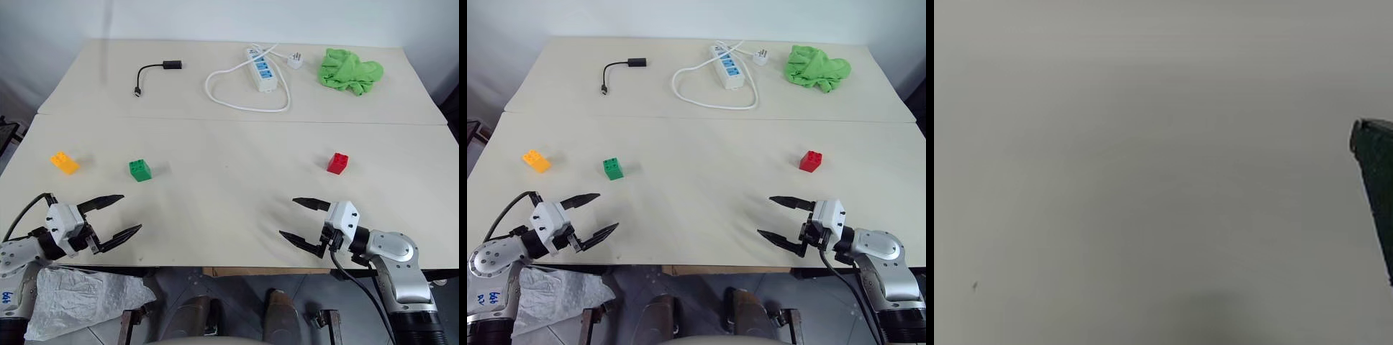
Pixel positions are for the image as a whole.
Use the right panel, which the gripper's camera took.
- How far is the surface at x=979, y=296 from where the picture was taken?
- 119 millimeters
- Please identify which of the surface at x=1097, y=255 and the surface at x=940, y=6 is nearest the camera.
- the surface at x=1097, y=255
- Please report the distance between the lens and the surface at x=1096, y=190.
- 136 millimeters
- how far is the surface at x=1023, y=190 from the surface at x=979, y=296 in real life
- 26 millimeters
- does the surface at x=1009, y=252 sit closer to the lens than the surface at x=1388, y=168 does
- no
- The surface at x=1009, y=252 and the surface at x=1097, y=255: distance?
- 16 millimeters
